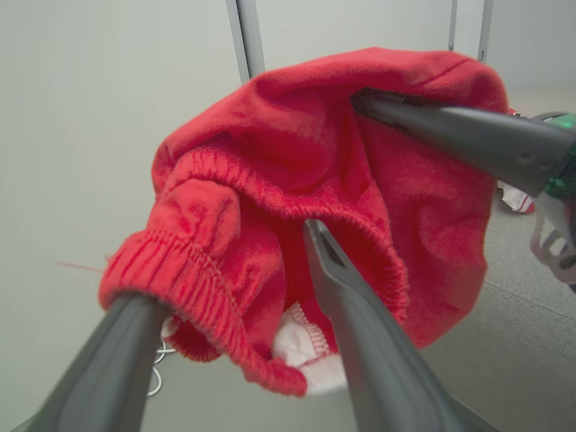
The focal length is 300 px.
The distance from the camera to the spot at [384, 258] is 12.3 cm.
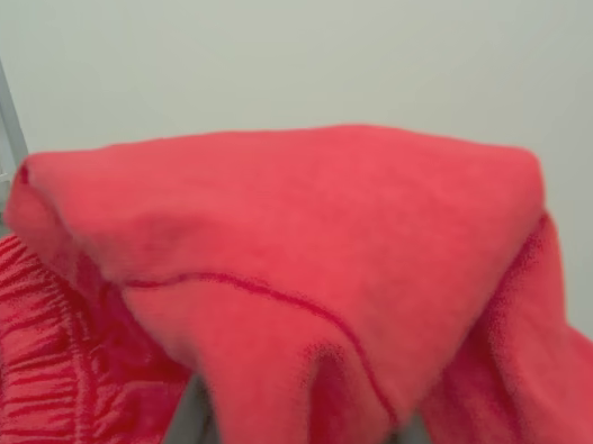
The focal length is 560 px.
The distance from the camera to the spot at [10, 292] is 11.8 cm.
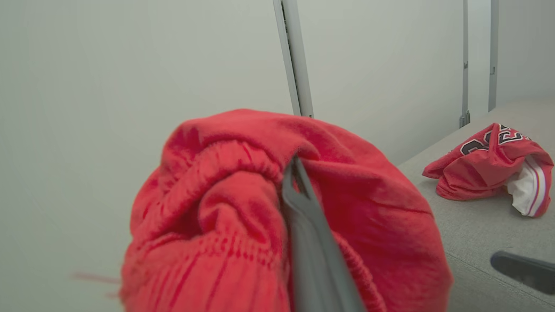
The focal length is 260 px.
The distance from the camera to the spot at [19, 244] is 49.3 cm.
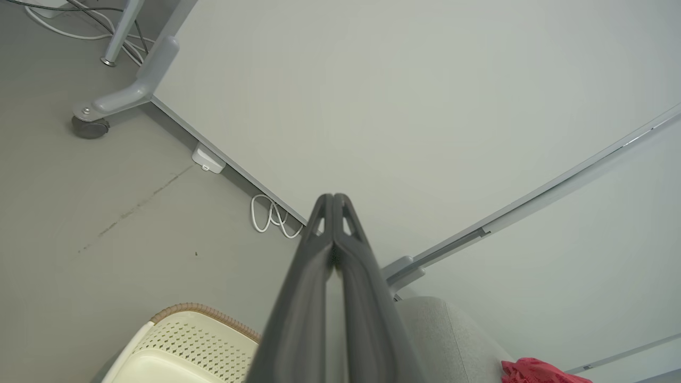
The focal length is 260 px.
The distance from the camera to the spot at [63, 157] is 50.5 cm.
